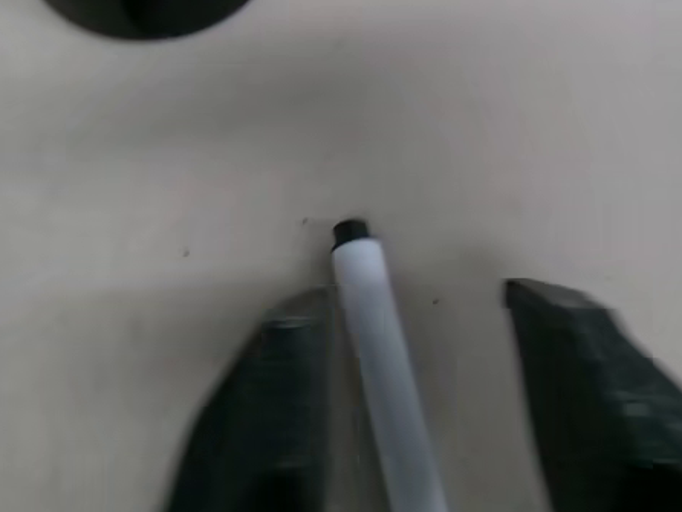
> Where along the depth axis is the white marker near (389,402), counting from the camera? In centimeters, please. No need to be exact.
It's about 10 centimeters away.
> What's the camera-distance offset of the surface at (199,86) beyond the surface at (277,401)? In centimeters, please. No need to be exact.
Close to 6 centimeters.
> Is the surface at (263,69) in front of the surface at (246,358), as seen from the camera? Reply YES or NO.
NO
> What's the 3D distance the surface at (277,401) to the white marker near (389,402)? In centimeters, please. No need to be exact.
4 centimeters or so.
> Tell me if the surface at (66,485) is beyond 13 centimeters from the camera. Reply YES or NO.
NO
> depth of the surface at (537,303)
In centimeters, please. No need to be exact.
It's 9 centimeters away.
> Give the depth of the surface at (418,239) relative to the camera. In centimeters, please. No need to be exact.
12 centimeters or so.
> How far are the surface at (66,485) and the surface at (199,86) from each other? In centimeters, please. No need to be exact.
Looks like 8 centimeters.
